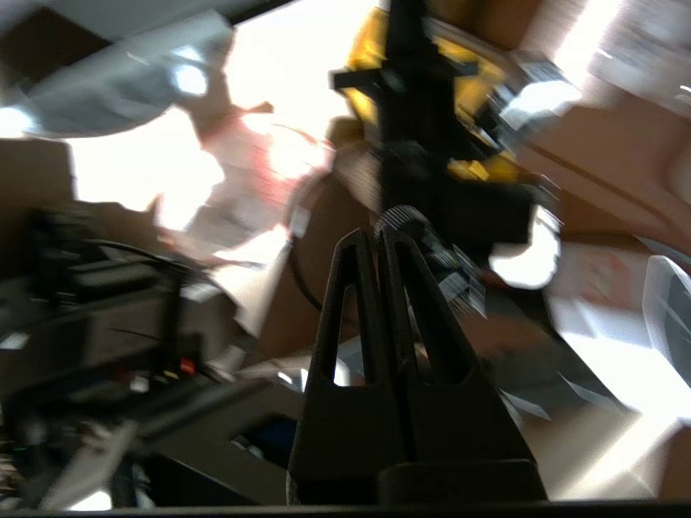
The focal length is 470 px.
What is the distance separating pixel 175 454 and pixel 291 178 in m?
0.511

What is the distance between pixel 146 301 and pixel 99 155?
26.2 centimetres

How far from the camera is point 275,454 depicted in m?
0.415

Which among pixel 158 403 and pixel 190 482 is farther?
pixel 158 403

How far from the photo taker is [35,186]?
62.5cm

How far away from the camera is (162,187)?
782 millimetres

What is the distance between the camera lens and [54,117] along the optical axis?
0.347 m

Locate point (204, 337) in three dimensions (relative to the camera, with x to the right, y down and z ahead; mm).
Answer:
(-205, 114, 667)

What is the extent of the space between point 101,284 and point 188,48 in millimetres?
287

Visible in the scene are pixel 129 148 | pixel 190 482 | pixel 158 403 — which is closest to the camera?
pixel 190 482

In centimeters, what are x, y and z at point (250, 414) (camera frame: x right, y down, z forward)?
(-9.8, 16.0, 47.4)

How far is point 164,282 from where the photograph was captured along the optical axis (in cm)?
58.6

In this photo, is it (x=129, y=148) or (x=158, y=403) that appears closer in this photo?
(x=158, y=403)

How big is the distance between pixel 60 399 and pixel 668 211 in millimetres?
1119

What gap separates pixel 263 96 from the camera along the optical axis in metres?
0.862

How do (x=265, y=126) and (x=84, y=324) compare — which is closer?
(x=84, y=324)

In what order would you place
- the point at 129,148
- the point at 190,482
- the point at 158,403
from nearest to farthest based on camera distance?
1. the point at 190,482
2. the point at 158,403
3. the point at 129,148

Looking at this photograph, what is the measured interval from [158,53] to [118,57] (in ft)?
0.106

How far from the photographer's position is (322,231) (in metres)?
1.174

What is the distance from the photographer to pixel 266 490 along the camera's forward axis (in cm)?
36.6

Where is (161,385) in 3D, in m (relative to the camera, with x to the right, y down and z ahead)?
(-0.243, 0.166, 0.604)

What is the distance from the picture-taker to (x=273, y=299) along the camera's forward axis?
3.950 ft

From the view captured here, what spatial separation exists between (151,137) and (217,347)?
34.3 centimetres
